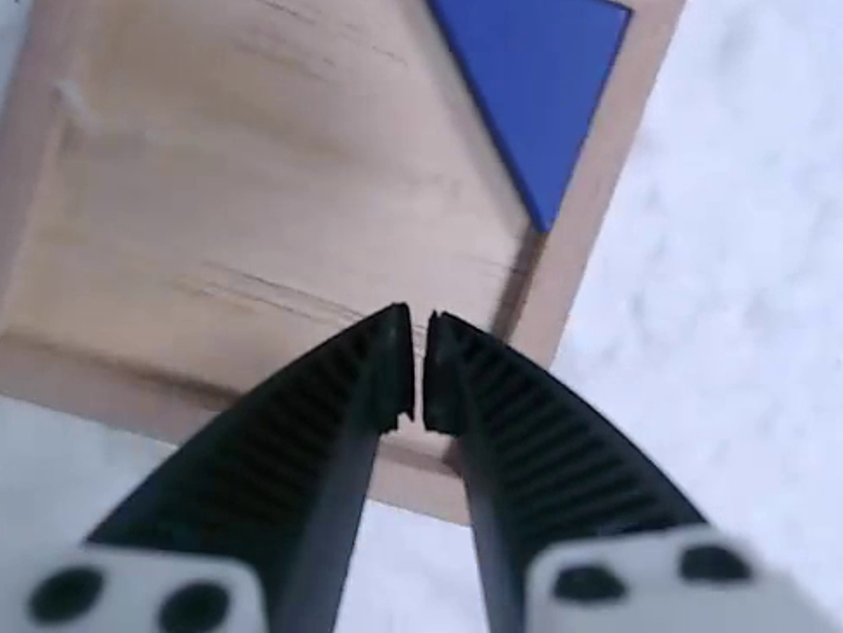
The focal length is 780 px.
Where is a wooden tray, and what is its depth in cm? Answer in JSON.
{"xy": [244, 156], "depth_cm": 15.9}
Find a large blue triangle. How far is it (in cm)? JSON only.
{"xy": [536, 40], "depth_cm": 15.3}
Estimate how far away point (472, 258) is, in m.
0.162
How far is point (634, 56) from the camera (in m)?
0.154
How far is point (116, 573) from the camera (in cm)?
7.4
